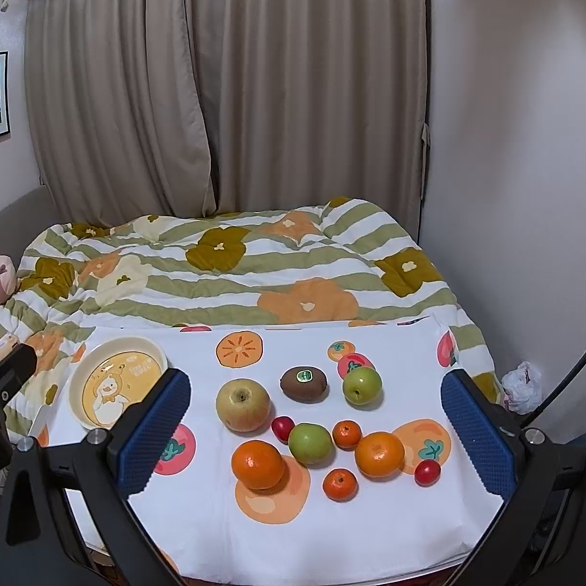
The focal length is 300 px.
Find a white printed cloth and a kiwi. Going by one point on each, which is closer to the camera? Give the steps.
White printed cloth: pixel (361, 538), depth ≈ 23.9 cm
Kiwi: pixel (304, 384), depth ≈ 38.9 cm
Compare the depths: 23.9 < 38.9
Closer to the camera: white printed cloth
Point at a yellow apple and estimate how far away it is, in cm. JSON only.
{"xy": [243, 404], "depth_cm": 34.0}
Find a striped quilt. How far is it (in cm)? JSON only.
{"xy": [226, 276], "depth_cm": 97.7}
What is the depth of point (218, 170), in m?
1.25
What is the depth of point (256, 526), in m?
0.25
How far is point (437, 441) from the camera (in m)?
0.34
